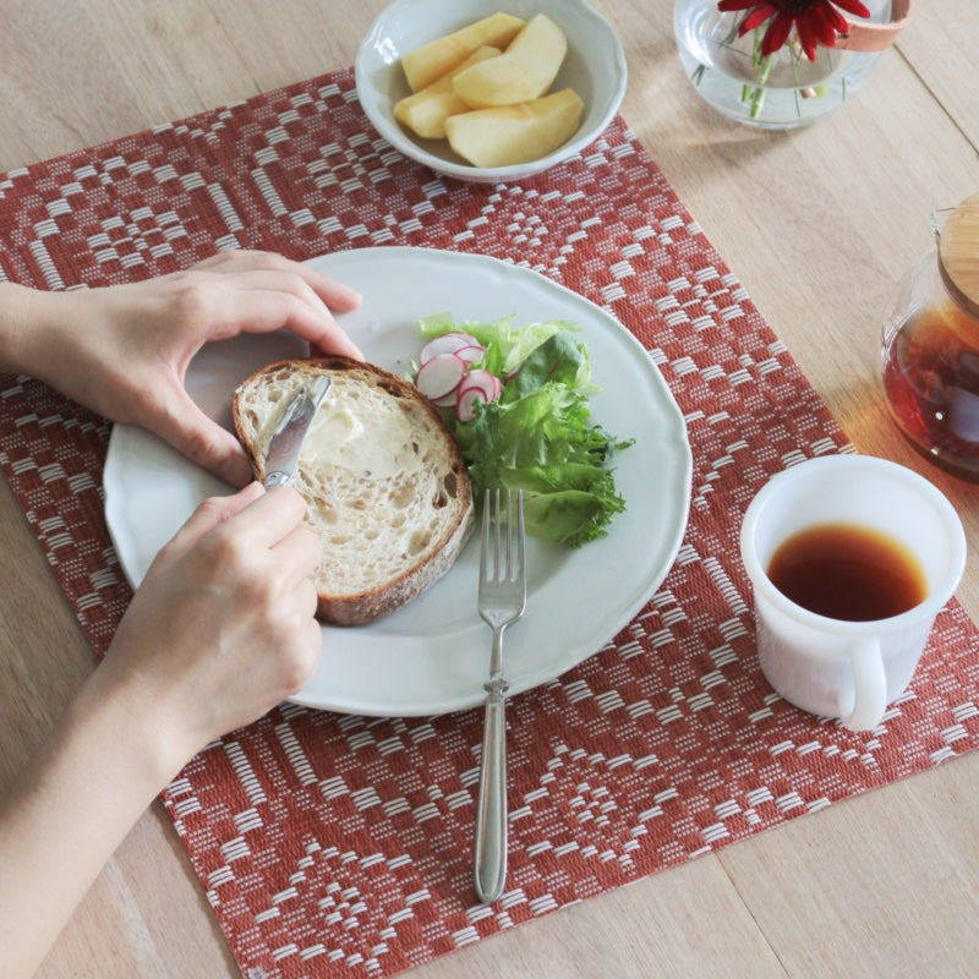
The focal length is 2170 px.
the white ceramic plate near (x=448, y=614) z-depth - 900mm
range the peeled apple wedge near (x=515, y=130) to the white ceramic plate near (x=448, y=614) - 260mm
d(the slice of bread near (x=365, y=481), the white mug near (x=833, y=643)) - 214mm
the peeled apple wedge near (x=515, y=130) depth value - 1032mm
